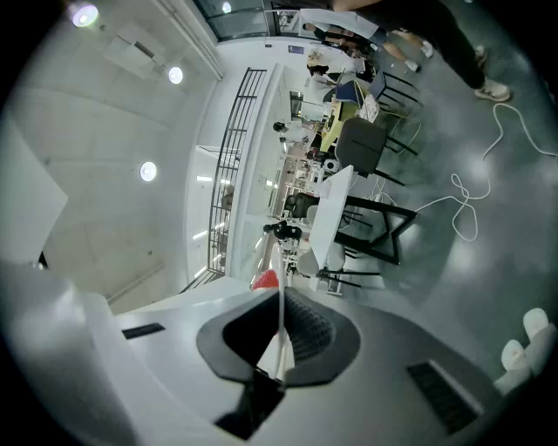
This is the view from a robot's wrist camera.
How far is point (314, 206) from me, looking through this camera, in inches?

Approx. 76.5 in

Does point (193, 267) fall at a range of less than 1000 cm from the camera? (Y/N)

Y

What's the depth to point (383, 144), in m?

Approx. 0.855 m

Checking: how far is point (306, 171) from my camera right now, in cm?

Approx. 399.1 cm

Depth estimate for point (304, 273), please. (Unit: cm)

Approx. 149.7 cm

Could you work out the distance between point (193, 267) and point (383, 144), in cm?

Approx. 863.5 cm

